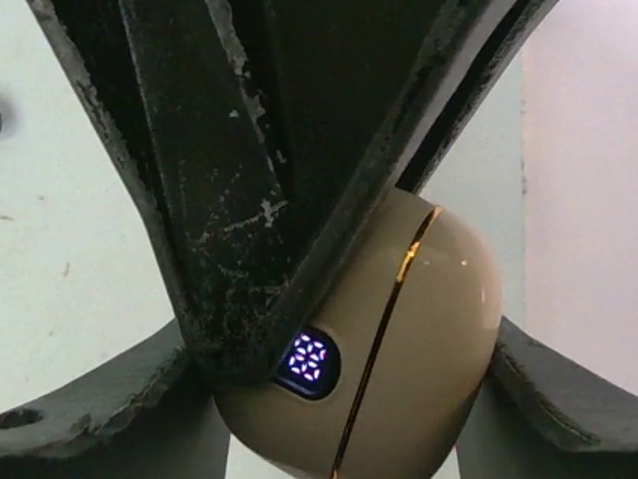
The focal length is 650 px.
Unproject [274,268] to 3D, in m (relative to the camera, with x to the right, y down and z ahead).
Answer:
(-0.006, 0.004, 0.090)

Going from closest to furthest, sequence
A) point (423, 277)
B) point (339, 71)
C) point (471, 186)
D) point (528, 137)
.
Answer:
point (339, 71), point (423, 277), point (471, 186), point (528, 137)

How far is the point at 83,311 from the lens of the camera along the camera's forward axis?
323 millimetres

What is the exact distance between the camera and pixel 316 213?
0.272 feet

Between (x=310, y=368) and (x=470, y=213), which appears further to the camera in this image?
(x=470, y=213)

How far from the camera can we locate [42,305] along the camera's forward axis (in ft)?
1.010

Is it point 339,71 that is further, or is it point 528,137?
point 528,137

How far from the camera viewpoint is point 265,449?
0.355ft

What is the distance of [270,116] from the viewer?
81mm

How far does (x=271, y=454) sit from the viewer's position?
0.355 ft

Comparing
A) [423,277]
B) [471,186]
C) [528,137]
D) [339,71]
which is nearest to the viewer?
[339,71]

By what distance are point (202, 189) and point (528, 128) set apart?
59.2 cm

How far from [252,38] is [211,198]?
0.075 feet

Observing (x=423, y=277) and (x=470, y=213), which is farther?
(x=470, y=213)

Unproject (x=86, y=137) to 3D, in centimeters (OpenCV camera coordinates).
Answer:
(-11.1, -4.9, 31.3)

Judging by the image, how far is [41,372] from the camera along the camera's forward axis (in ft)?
1.020

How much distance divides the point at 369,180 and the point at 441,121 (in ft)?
0.106

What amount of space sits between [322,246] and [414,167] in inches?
1.23

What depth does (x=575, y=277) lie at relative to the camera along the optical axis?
0.630 meters

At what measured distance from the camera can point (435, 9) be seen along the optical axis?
0.217 feet

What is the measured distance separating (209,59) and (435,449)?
0.068 meters

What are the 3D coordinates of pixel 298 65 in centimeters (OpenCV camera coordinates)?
(-0.2, -2.1, 7.7)

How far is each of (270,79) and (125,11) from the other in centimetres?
2.1
